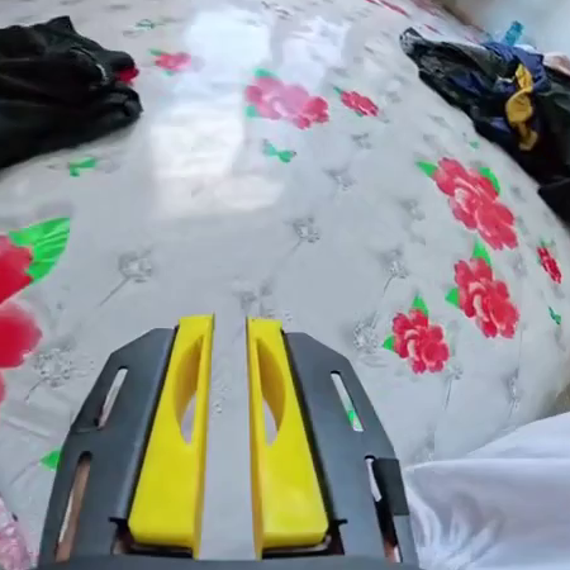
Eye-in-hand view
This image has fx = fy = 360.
<question>Any idea how far point (181, 246) is from point (50, 405)?
[A] 11.3 centimeters [B] 46.3 centimeters [C] 22.8 centimeters</question>
<answer>C</answer>
<question>Can you tell how far point (50, 405) is from the camera?
[A] 16.9 centimeters [B] 27.6 centimeters</question>
<answer>B</answer>
<question>Length of the straight line joining point (212, 285) and point (421, 82)?
[A] 94.5 centimeters [B] 48.4 centimeters [C] 184.8 centimeters [D] 361.1 centimeters</question>
<answer>A</answer>
<question>With point (212, 285) as zero, what's the depth of point (251, 183)?
[A] 36.0 centimeters [B] 18.6 centimeters [C] 9.6 centimeters</question>
<answer>C</answer>
<question>I need to know if point (55, 214) is closer than 60 centimeters to the camera.
[A] No [B] Yes</question>
<answer>B</answer>
<question>For the log: distance between point (55, 214) and point (251, 183)?
[A] 37.9 centimeters [B] 54.2 centimeters [C] 77.7 centimeters [D] 26.4 centimeters</question>
<answer>D</answer>
<question>depth from camera for point (181, 246)
[A] 40.6 centimeters [B] 82.7 centimeters</question>
<answer>A</answer>
<question>What distance is point (531, 166) from the camera at?
[A] 20.0 centimeters [B] 9.4 centimeters [C] 42.8 centimeters [D] 91.5 centimeters</question>
<answer>D</answer>
